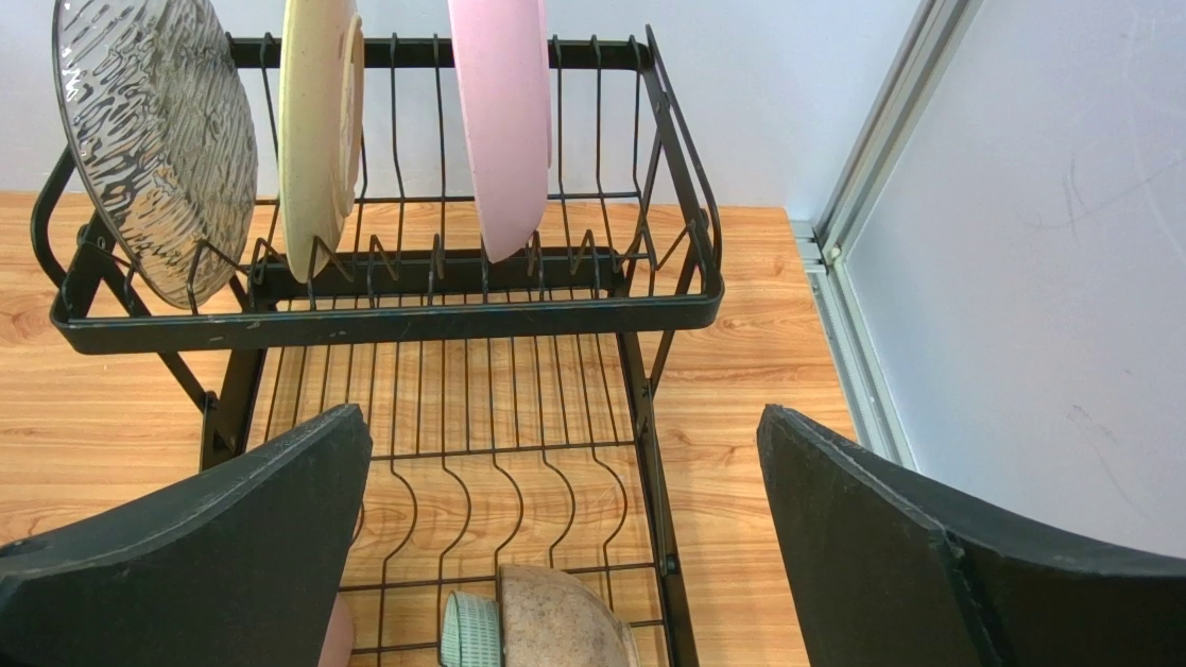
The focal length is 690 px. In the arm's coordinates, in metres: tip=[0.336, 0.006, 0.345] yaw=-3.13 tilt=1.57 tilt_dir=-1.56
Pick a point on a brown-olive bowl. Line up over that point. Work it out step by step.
Brown-olive bowl: at (574, 660)
Where the gripper would land: (542, 665)
Error right in the image ≈ 0.015 m
Error up in the image ≈ 0.003 m
Image right, in the arm's axes = (cos(yaw), sin(yaw)) = (cos(-3.13), sin(-3.13)) = (-1.000, -0.012)
Image up, in the arm's axes = (-sin(yaw), cos(yaw)) = (0.012, -1.000)
Move = error right × image right + error up × image up = 0.015 × (-1.000, -0.012) + 0.003 × (0.012, -1.000) = (-0.015, -0.003) m
New position = tip + move = (0.336, 0.006) + (-0.015, -0.003) = (0.321, 0.003) m
Length of the move = √((-0.015)² + (-0.003)²) = 0.015 m
Lined up already (within 0.02 m)? 0.015 < 0.02, so yes
